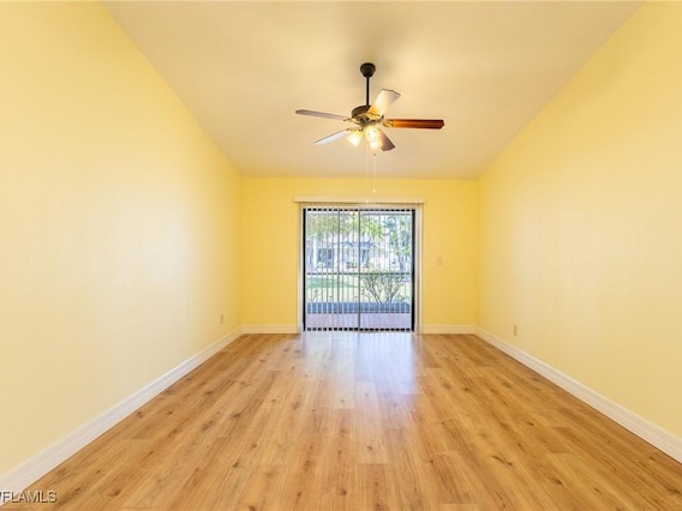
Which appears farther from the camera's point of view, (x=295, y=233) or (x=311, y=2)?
(x=295, y=233)

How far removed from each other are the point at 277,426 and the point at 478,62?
3.10 metres

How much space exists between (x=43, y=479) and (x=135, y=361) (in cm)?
87

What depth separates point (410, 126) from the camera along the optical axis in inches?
102

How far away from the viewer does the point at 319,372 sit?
3230 mm

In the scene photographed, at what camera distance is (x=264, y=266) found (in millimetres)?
5014

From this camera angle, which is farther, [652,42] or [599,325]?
[599,325]

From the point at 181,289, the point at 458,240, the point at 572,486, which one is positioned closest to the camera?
the point at 572,486

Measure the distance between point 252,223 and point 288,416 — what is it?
10.8 feet

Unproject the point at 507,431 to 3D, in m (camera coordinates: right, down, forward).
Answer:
(1.07, 1.12, 2.04)

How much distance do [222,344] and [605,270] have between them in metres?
4.04

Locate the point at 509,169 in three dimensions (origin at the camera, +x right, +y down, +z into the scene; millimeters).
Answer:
(2029, -1030, 3818)

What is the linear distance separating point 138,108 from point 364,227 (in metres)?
3.25

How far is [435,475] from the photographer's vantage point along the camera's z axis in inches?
64.2

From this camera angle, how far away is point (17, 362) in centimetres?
163

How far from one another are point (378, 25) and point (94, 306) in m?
2.64

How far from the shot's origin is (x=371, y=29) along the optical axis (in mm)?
2304

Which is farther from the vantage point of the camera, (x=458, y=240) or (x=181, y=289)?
(x=458, y=240)

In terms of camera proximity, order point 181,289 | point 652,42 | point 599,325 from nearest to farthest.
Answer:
point 652,42
point 599,325
point 181,289

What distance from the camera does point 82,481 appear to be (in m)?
1.68

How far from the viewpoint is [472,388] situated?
277 cm

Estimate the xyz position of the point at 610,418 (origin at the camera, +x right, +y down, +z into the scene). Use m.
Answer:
(1.87, 1.13, 2.17)

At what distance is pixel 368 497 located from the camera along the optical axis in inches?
59.0
